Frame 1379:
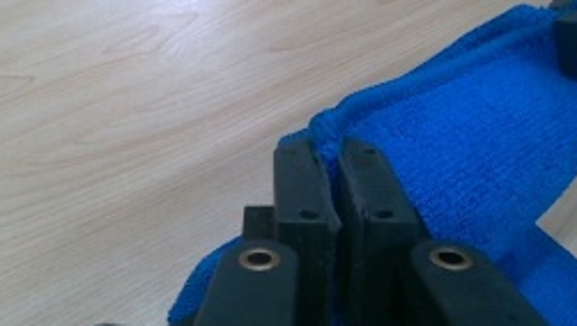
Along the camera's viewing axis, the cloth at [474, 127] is 12.3 centimeters out.
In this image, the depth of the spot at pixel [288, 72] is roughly 27.3 centimeters.
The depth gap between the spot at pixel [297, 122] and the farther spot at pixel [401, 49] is 4.7 centimeters.
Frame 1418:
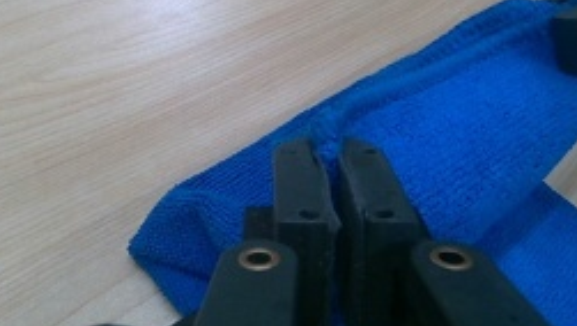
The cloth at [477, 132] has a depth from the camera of 12.4 centimeters.
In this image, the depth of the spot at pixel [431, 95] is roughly 13.1 centimeters.
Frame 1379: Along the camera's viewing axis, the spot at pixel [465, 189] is 10.9 centimeters out.
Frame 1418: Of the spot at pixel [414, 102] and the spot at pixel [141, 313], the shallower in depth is the spot at pixel [414, 102].
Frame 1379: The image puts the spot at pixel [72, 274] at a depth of 18.8 centimeters.
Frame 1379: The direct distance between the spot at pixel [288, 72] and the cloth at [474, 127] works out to 16.2 centimeters.
